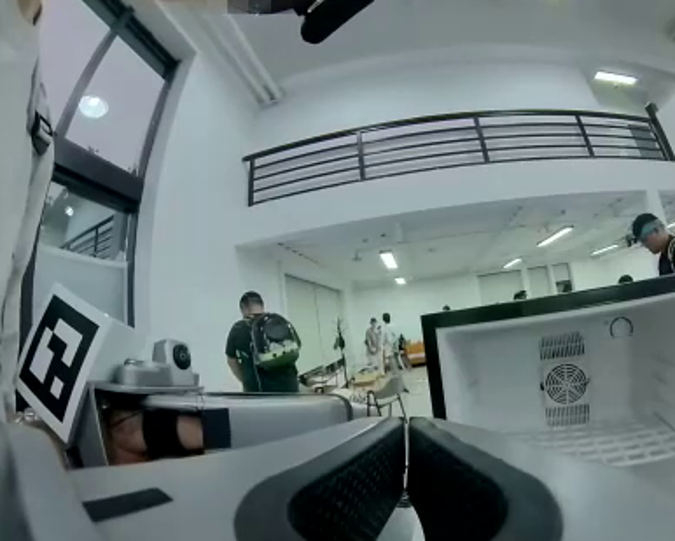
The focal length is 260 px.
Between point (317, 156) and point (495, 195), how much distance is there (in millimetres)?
2233

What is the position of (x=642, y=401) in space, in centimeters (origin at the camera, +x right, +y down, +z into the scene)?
(54.8, 24.2, 24.8)

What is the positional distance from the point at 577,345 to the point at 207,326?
308.7 cm

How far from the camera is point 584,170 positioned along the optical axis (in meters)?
2.146

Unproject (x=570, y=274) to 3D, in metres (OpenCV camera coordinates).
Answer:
(4.405, -0.006, 3.824)

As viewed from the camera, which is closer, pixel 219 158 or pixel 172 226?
pixel 172 226

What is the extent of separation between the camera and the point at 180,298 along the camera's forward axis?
2.512m

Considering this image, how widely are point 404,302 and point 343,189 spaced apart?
8.994 feet

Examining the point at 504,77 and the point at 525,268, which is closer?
the point at 504,77

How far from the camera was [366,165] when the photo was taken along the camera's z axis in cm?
314.3

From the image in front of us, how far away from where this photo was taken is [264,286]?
3.933 m

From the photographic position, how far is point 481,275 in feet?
14.912

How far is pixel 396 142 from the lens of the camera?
305.8 cm

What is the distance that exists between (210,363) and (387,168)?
2.933 metres

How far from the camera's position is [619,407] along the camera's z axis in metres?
0.279

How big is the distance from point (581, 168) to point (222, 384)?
15.769 feet

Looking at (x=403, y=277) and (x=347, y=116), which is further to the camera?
(x=403, y=277)

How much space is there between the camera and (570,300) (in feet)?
0.776

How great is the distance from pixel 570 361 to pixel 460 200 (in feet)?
8.499

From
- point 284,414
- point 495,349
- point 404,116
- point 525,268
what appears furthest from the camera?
point 525,268

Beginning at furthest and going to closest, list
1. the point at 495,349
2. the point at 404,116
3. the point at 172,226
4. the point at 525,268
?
the point at 525,268
the point at 404,116
the point at 172,226
the point at 495,349

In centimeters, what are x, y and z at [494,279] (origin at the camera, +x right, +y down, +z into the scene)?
(295.4, 13.6, 445.8)

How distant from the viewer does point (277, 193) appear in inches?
138.10
